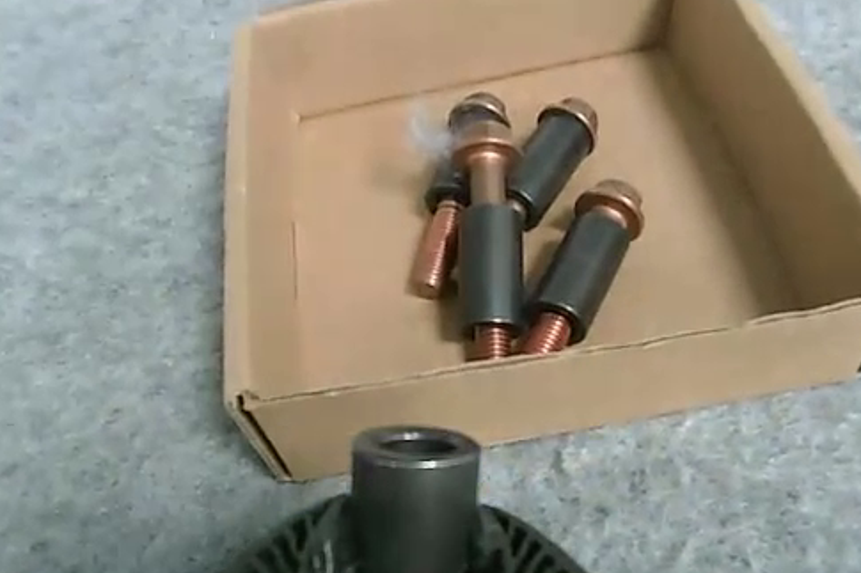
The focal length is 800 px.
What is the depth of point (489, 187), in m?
0.229
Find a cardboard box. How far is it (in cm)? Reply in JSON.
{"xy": [576, 396], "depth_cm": 19.3}
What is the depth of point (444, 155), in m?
0.242
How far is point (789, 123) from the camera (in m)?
0.222
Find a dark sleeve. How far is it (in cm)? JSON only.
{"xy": [412, 556], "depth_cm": 11.7}
